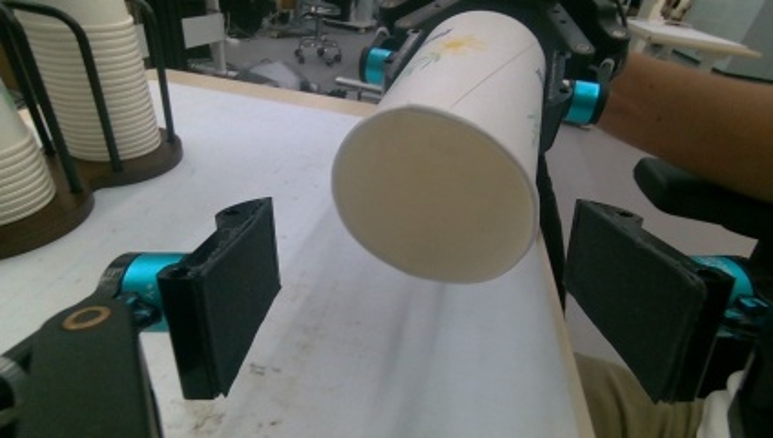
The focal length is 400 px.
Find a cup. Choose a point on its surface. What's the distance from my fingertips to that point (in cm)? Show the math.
Where the fingertips would meet: at (420, 245), depth: about 11.4 cm
Cup: at (436, 161), depth: about 10.1 cm
Ahead = object depth - fingertip depth = 10.1 - 11.4 = -1.3 cm
Right of the fingertips: about 0.3 cm
Down from the fingertips: about -2.2 cm
Distance = sqrt(ahead^2 + right^2 + down^2) = sqrt((-1.3)^2 + 0.3^2 + (-2.2)^2) = 2.6 cm
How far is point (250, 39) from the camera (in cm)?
354.4
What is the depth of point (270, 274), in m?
0.103
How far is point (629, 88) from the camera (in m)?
0.299
